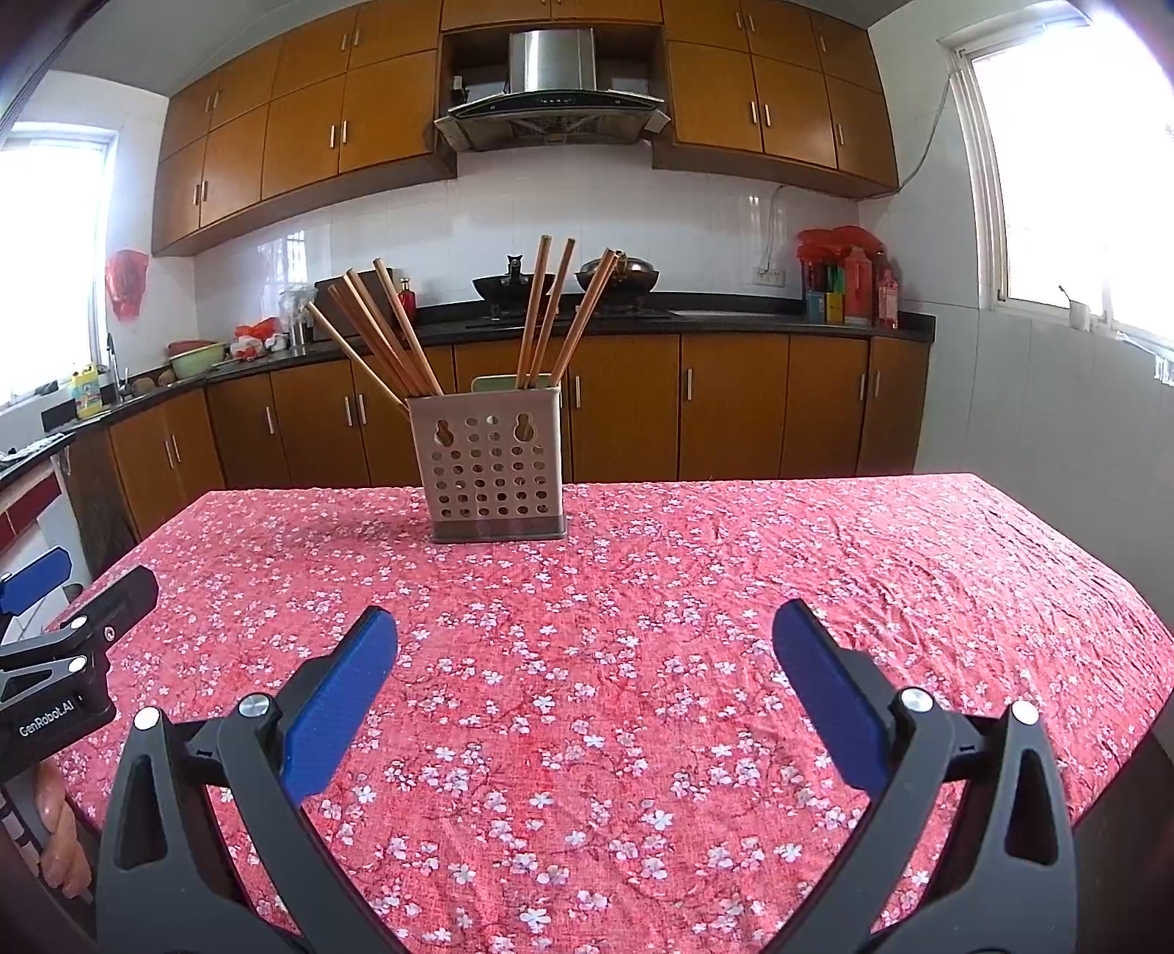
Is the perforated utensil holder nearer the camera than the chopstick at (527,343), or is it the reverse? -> chopstick
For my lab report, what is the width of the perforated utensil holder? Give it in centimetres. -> 12.6
